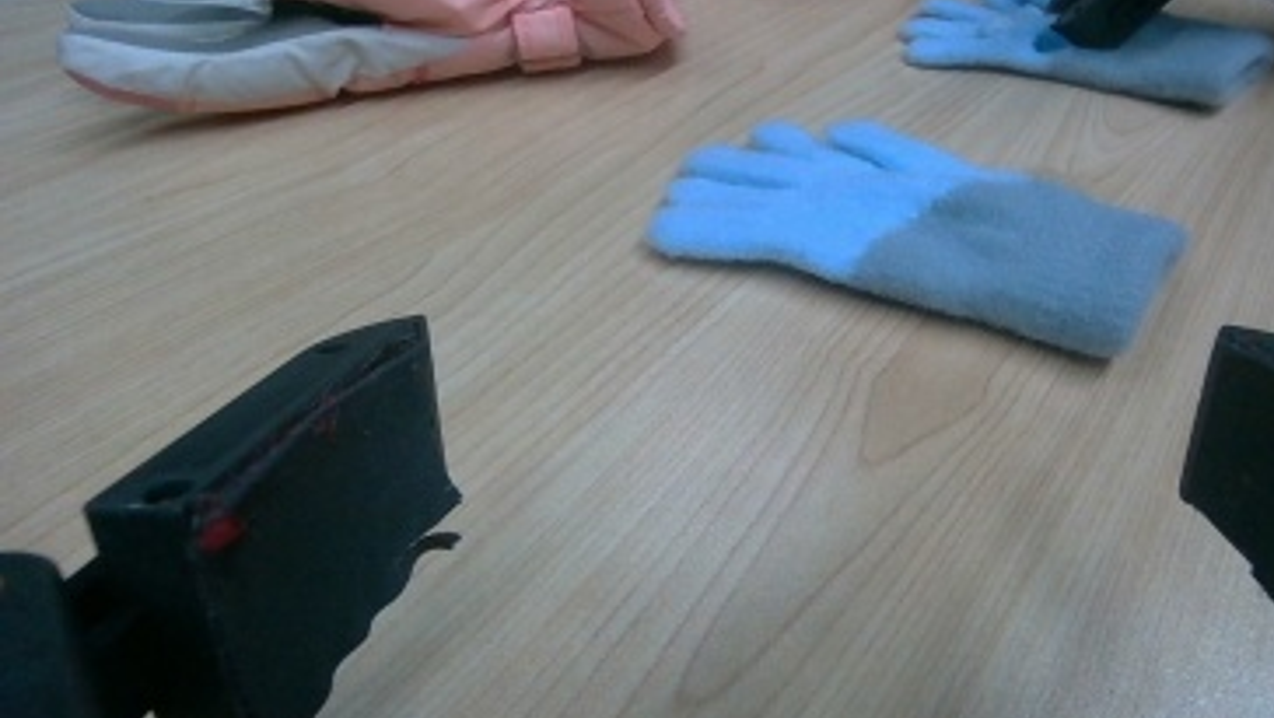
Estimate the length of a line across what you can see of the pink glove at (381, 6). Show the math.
Actual span: about 19.5 cm
Endpoints: (74, 12), (669, 2)
Apparent span = sqrt((669 - 74)^2 + (12 - 2)^2) = 595 px
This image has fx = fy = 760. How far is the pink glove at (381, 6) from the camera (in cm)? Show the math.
Depth = focal length * actual span / apparent span = 760 * 19.5 / 595 = 24.9 cm
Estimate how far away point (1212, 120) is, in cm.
26.9
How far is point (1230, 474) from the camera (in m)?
0.084
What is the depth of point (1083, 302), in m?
0.175
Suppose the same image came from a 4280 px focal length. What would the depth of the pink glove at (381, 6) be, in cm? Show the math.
Depth = focal length * actual span / apparent span = 4280 * 19.5 / 595 = 140.3 cm
